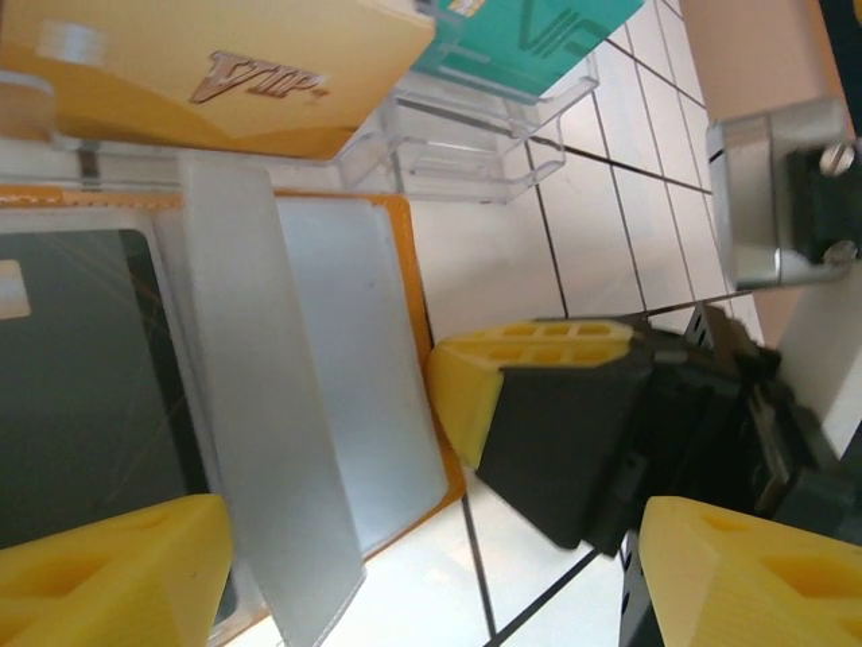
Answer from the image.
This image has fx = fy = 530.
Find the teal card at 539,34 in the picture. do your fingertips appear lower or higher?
lower

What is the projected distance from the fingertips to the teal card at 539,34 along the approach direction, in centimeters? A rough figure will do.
roughly 13 centimetres

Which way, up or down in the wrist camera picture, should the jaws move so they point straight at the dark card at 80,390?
up

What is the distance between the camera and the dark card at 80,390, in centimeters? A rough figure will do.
roughly 11 centimetres

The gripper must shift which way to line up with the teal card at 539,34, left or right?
right

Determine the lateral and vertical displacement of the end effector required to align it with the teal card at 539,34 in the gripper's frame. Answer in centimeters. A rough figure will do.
right by 4 centimetres, then up by 8 centimetres

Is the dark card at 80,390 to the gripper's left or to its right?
left

